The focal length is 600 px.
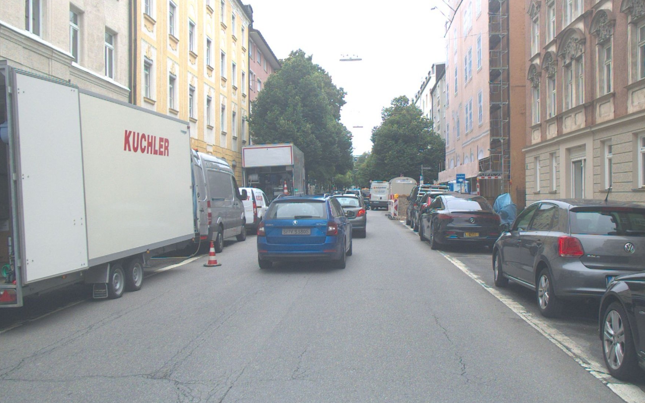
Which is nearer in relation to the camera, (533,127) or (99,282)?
(99,282)

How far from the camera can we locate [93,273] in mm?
8753

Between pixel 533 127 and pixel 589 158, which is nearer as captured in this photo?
pixel 589 158

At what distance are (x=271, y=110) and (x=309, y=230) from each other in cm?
3748

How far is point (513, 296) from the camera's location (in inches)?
350

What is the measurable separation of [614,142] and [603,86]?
8.07ft

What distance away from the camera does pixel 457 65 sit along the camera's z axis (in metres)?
47.9

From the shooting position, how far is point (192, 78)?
118 ft

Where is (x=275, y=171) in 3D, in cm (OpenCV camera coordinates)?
(-246, -151, 3146)

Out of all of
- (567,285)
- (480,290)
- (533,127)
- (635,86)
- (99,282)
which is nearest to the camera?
(567,285)

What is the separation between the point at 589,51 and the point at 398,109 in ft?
139

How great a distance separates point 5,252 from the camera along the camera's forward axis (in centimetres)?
905

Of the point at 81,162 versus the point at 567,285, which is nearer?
the point at 567,285

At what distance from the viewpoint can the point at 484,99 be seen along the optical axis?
3741 cm

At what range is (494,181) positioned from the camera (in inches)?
1670

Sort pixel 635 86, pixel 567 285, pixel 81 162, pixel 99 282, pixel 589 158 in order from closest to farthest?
pixel 567 285 → pixel 81 162 → pixel 99 282 → pixel 635 86 → pixel 589 158

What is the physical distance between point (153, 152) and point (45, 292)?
3.42 metres

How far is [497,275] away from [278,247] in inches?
154

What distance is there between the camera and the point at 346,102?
78.5m

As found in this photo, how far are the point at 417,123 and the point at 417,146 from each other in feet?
7.88

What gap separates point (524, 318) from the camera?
285 inches

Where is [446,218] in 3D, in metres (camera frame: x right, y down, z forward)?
(3.34, 0.44, 15.97)

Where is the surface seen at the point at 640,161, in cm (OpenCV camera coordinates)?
(1053, -127, 1956)
